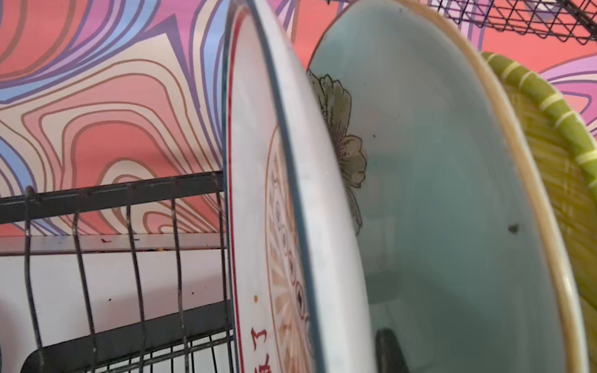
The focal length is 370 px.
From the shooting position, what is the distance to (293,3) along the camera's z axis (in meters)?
0.345

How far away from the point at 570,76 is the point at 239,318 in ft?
1.486

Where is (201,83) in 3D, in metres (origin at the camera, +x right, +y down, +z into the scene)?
(-0.099, -0.102, 0.401)

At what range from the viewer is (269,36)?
0.083 meters

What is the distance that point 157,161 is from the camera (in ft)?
1.531

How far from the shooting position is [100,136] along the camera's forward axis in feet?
1.444

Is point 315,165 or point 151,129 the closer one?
point 315,165

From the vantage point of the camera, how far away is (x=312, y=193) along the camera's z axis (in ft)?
0.217

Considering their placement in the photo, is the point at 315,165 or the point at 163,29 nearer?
the point at 315,165

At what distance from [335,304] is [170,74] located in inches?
14.87

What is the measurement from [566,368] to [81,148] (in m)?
0.480

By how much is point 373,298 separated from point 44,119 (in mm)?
410

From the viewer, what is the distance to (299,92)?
0.074 metres

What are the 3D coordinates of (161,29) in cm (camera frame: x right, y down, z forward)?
(-12.7, -14.0, 36.2)

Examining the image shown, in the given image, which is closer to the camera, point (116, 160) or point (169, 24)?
point (169, 24)

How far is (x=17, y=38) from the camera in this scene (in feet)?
1.199

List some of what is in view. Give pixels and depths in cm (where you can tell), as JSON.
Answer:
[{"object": "upright sunburst plate", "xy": [272, 267], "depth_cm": 17.4}, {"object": "pale green plate", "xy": [440, 210]}]

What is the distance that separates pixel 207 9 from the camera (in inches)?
13.74
